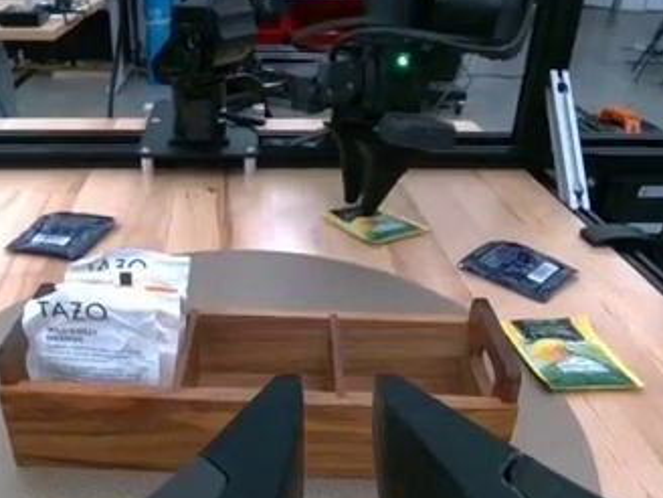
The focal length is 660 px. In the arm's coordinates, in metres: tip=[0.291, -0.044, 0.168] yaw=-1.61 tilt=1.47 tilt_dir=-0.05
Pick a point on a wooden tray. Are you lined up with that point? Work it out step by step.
Wooden tray: at (79, 426)
Spot straight below the gripper: below the image
Offset right in the image ≈ -0.100 m
Offset up in the image ≈ 0.161 m
Image right, in the arm's axes = (cos(yaw), sin(yaw)) = (cos(-1.61), sin(-1.61)) = (-0.039, -0.999)
Image up, in the arm's axes = (-sin(yaw), cos(yaw)) = (0.999, -0.039)
Move = offset right × image right + offset up × image up = -0.100 × (-0.039, -0.999) + 0.161 × (0.999, -0.039) = (0.165, 0.094) m
New position = tip + move = (0.291, -0.044) + (0.165, 0.094) = (0.456, 0.050) m
Length of the move = √(0.165² + 0.094²) = 0.190 m
Lined up (within 0.02 m)? 0.190 ≥ 0.02, so no
